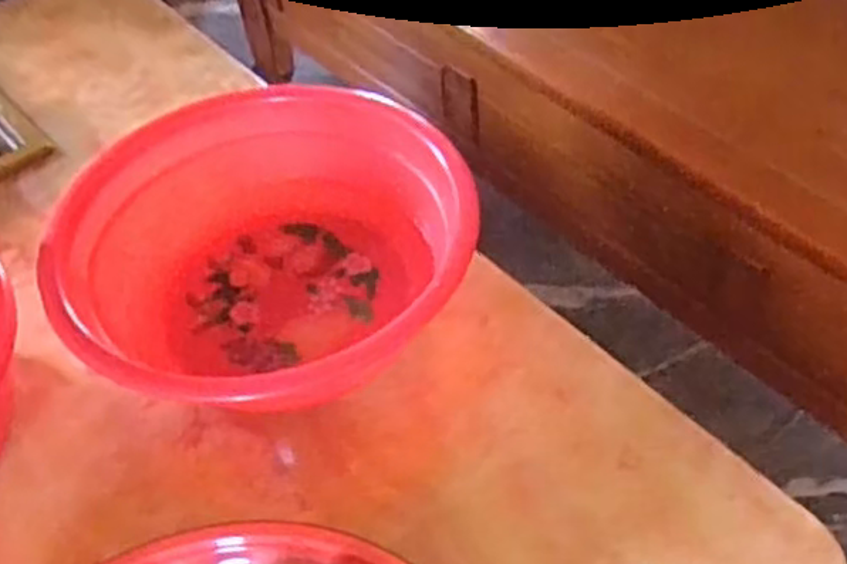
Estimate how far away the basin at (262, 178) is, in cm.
70.6
